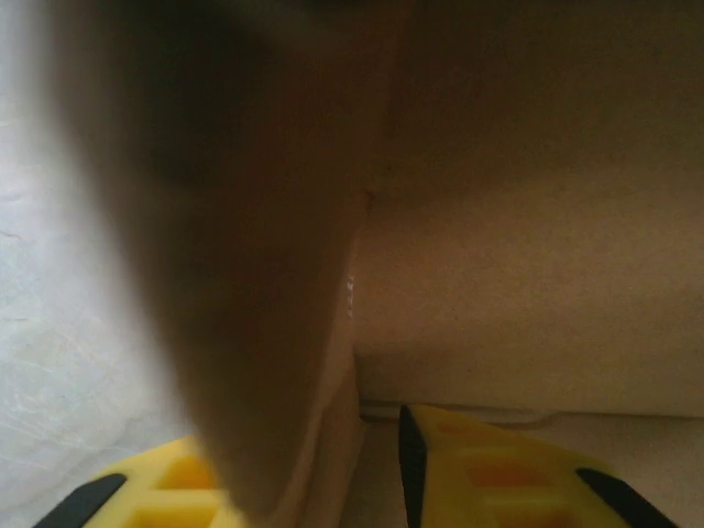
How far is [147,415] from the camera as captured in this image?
0.155 metres

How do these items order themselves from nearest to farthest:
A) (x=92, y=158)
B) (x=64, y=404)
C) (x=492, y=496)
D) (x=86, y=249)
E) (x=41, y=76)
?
(x=492, y=496), (x=64, y=404), (x=86, y=249), (x=92, y=158), (x=41, y=76)

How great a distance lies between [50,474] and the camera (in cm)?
14.5

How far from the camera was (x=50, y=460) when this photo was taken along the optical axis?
14.7cm

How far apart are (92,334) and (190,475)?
128 millimetres

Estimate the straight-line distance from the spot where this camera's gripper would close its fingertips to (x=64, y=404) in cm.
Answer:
12.4

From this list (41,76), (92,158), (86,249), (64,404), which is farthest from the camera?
(41,76)

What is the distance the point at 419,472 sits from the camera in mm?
72

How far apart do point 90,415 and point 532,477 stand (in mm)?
154

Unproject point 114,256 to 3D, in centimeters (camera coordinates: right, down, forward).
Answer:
(-10.3, -0.4, 19.2)

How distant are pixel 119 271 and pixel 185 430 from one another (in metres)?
0.079

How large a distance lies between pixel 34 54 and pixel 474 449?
1.124 feet

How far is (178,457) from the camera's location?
0.222 feet

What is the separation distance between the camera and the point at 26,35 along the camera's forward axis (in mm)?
285

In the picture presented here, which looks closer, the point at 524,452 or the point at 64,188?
the point at 524,452

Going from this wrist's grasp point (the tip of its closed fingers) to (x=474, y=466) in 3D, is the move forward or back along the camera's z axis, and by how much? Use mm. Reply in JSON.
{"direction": "back", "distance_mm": 25}

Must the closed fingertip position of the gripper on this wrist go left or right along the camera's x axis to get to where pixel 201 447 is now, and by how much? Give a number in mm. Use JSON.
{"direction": "left", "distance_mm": 25}

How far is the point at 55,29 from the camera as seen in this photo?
0.289 metres

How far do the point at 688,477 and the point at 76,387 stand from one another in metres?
0.217

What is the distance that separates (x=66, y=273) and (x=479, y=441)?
18.7 centimetres

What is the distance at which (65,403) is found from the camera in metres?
0.158

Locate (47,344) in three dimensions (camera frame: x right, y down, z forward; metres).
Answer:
(-0.118, 0.032, 0.170)

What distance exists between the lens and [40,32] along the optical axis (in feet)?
0.944

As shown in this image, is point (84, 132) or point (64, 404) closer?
point (64, 404)

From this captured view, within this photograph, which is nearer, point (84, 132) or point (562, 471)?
point (562, 471)

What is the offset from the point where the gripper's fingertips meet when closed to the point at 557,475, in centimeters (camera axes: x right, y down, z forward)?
(2.9, -0.5, -3.2)

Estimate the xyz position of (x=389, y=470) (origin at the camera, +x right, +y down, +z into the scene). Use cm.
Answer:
(1.5, 6.8, 14.3)
